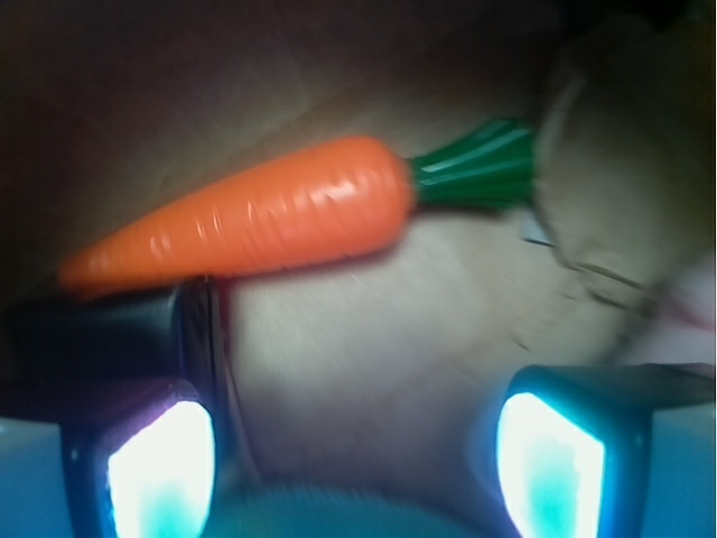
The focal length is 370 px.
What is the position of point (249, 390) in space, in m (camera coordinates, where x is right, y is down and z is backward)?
(-0.025, 0.031, -0.099)

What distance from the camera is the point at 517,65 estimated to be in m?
0.106

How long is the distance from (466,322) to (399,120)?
0.061 m

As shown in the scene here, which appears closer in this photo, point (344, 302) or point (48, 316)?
point (48, 316)

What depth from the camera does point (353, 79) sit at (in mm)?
107

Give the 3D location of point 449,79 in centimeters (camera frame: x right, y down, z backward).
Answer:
(3.2, -5.8, -10.7)

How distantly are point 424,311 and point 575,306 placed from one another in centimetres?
4.2

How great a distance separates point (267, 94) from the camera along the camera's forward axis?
10.4 centimetres

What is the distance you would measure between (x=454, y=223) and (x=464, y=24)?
0.196 feet

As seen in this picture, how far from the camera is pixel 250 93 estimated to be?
103 mm

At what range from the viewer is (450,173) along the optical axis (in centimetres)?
9.3

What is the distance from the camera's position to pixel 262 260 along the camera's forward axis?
92mm

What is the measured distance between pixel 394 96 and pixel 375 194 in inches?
1.53

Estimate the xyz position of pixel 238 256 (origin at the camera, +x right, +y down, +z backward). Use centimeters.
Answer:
(-2.5, -0.5, -9.1)

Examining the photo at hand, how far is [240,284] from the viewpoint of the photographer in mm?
104

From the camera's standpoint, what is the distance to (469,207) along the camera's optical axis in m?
0.105

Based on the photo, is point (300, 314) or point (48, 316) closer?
point (48, 316)

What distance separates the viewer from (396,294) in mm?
102

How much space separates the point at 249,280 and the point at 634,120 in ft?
0.397

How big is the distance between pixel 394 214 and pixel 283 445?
6.7 cm
